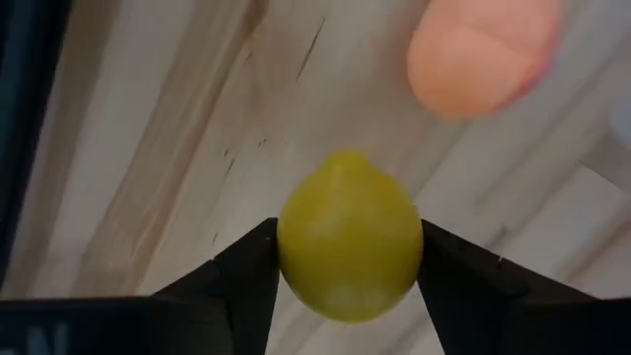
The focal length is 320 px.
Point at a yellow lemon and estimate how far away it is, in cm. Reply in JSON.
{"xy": [349, 223], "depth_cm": 8.2}
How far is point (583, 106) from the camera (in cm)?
16.1
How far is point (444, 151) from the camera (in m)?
0.165
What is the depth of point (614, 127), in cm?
16.7
